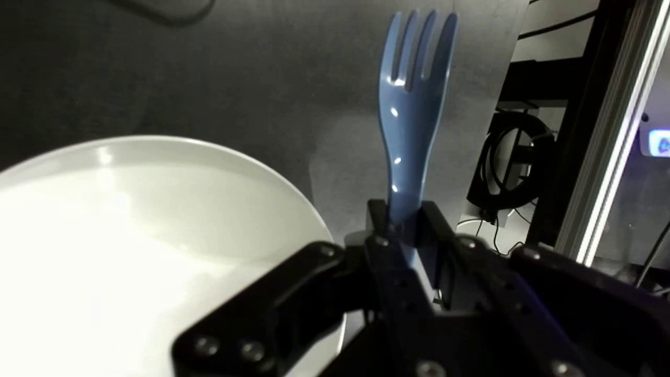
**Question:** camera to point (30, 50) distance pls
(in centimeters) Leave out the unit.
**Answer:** 18.7

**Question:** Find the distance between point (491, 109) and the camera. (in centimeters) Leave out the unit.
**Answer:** 31.3

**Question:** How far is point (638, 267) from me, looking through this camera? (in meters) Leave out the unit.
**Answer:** 0.474

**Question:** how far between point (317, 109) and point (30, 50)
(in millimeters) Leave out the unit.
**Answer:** 152

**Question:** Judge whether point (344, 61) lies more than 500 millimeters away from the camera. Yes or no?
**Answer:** no

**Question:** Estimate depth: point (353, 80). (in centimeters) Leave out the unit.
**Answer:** 25.9

